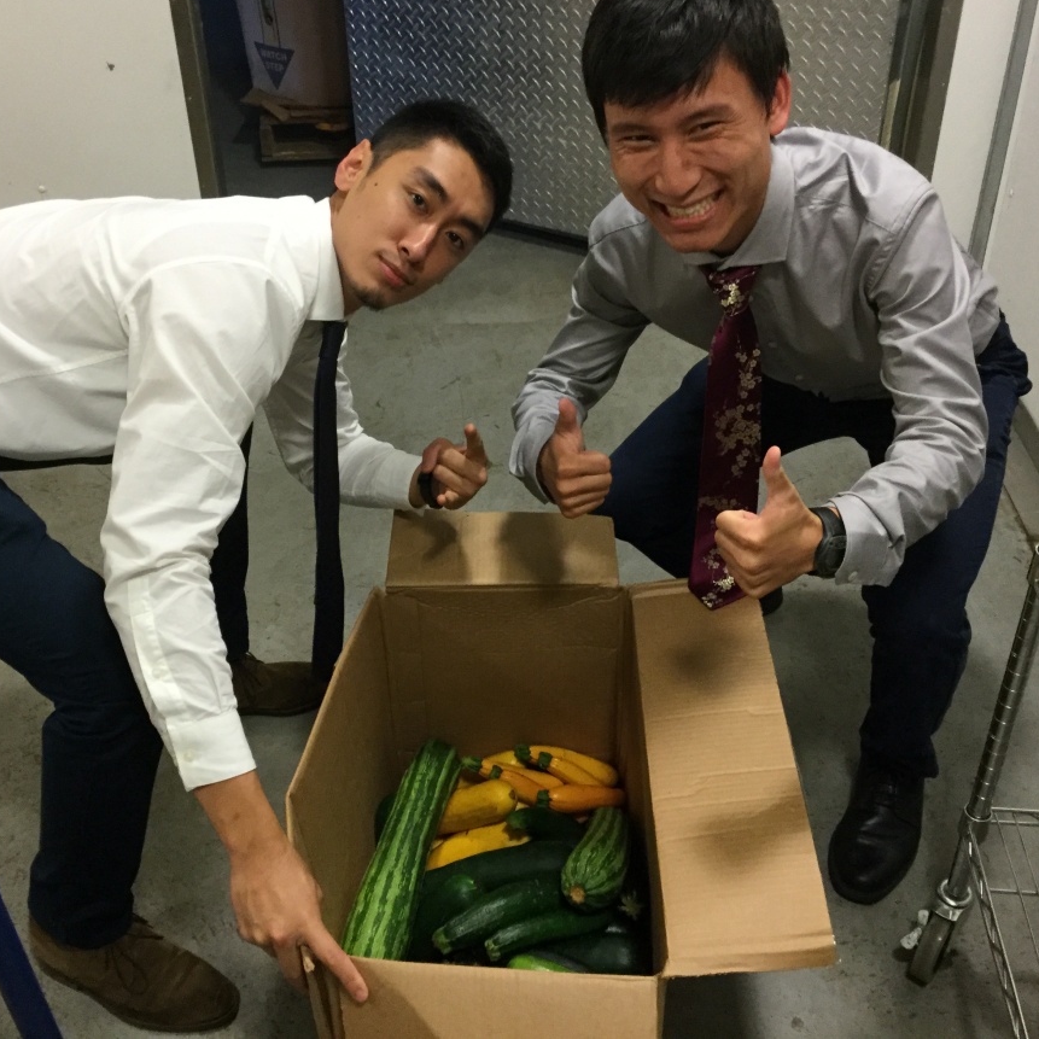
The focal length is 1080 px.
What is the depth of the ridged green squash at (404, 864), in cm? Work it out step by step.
Edges: (435, 739), (370, 957)
Real size: about 28.2 cm
Size in pixels = sqrt((435 - 370)^2 + (957 - 739)^2) = 227 px
Depth = focal length * real size / size in pixels = 1080 * 28.2 / 227 = 134.2 cm
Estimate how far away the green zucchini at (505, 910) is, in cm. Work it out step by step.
Edges: (432, 942), (559, 883)
Real size: about 16.8 cm
Size in pixels = sqrt((559 - 432)^2 + (942 - 883)^2) = 140 px
Depth = focal length * real size / size in pixels = 1080 * 16.8 / 140 = 129.6 cm
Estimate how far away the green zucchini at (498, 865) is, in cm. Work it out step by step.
Edges: (422, 886), (571, 852)
Real size: about 19.7 cm
Size in pixels = sqrt((571 - 422)^2 + (886 - 852)^2) = 153 px
Depth = focal length * real size / size in pixels = 1080 * 19.7 / 153 = 139.1 cm
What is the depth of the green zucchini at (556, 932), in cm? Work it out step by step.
Edges: (484, 950), (610, 911)
Real size: about 15.5 cm
Size in pixels = sqrt((610 - 484)^2 + (950 - 911)^2) = 132 px
Depth = focal length * real size / size in pixels = 1080 * 15.5 / 132 = 126.8 cm
